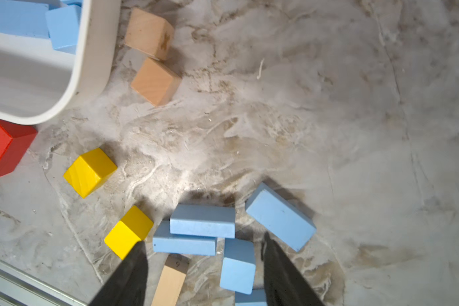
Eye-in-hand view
For the TCP to aim directly at the white bin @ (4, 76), the required in-plane correction is 0.21 metres left and 0.03 metres up.
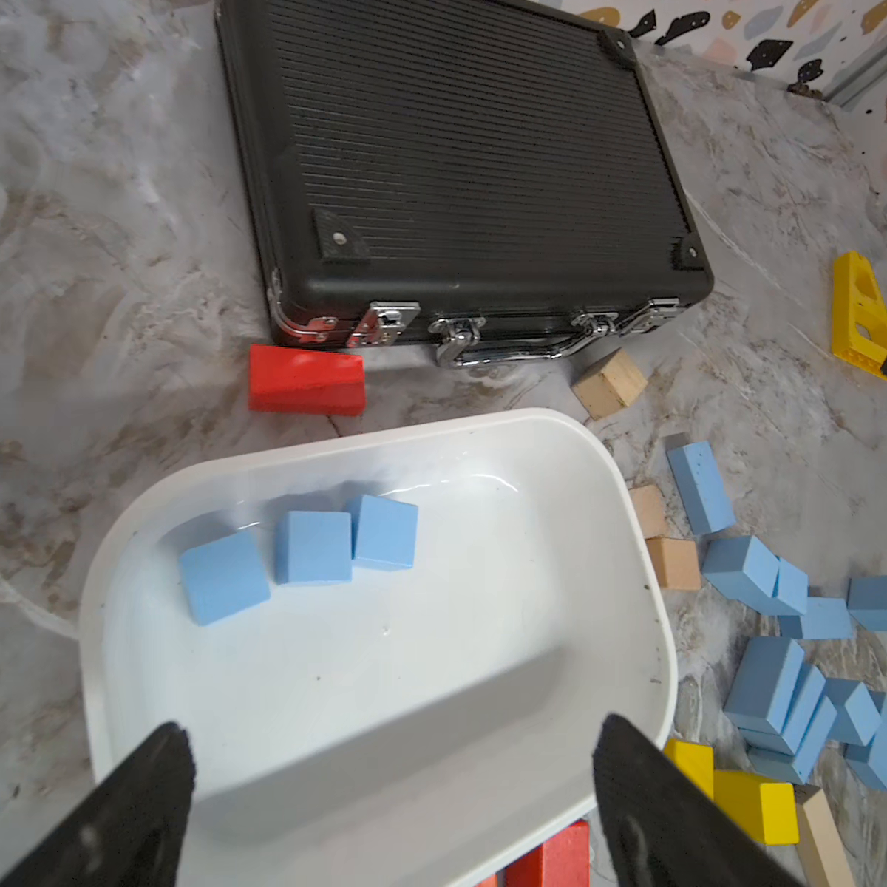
For the TCP to aim directly at the yellow cube @ (754, 799), the required in-plane correction is 0.21 metres right and 0.21 metres down.
